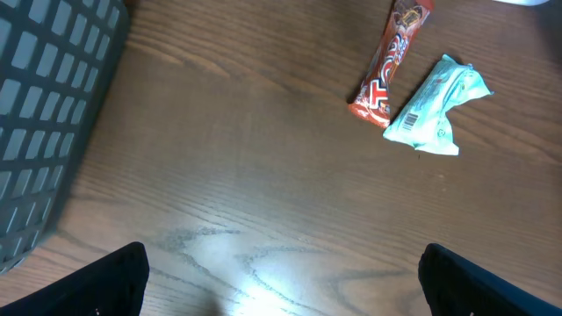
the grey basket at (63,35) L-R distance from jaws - left by 18.5 cm
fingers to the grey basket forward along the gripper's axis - 18.8 cm
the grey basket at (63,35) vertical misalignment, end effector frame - up by 6.1 cm
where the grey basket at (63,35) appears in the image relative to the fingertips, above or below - above
